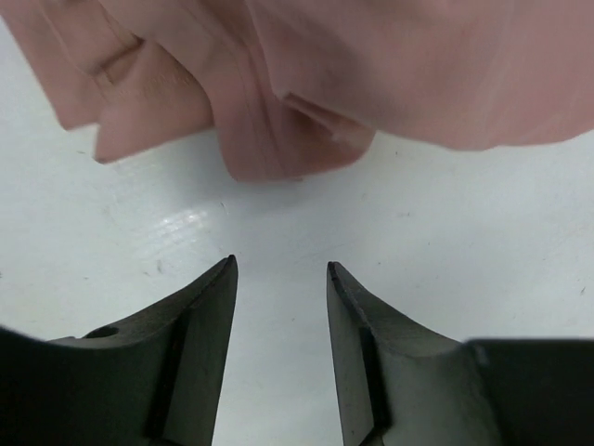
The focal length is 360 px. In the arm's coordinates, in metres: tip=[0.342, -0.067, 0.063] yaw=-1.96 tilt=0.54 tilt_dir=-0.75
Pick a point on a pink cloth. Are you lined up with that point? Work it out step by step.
Pink cloth: at (295, 79)
Where the gripper would land: (264, 221)
Error right in the picture ≈ 0.004 m
Error up in the picture ≈ 0.072 m
Picture right, in the arm's axes = (cos(yaw), sin(yaw)) = (cos(-1.96), sin(-1.96)) = (-0.379, -0.925)
Picture up, in the arm's axes = (-sin(yaw), cos(yaw)) = (0.925, -0.379)
Move = error right * picture right + error up * picture up = 0.004 * (-0.379, -0.925) + 0.072 * (0.925, -0.379) = (0.065, -0.031) m
Target = tip + move = (0.342, -0.067) + (0.065, -0.031) = (0.407, -0.098) m
Distance to move = sqrt(0.065^2 + (-0.031)^2) = 0.072 m
Lined up (within 0.02 m)? 0.072 >= 0.02, so no
